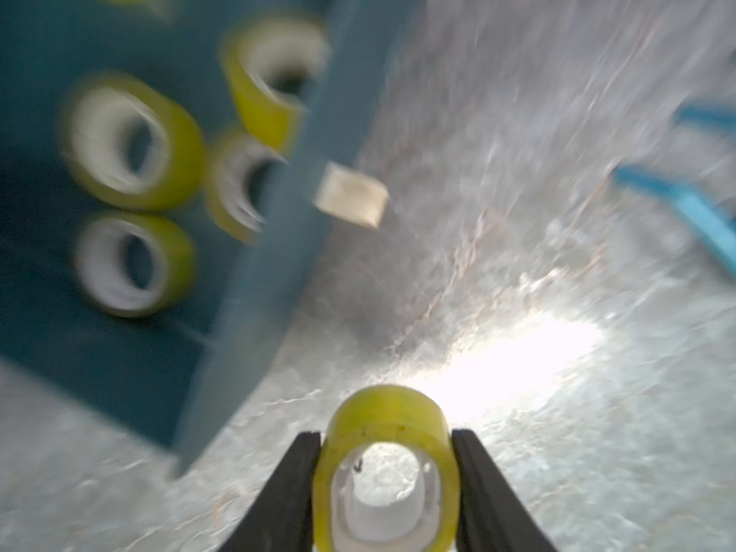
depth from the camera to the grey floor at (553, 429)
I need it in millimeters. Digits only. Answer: 145
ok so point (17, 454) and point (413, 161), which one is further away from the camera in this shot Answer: point (17, 454)
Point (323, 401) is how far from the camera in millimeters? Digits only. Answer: 156
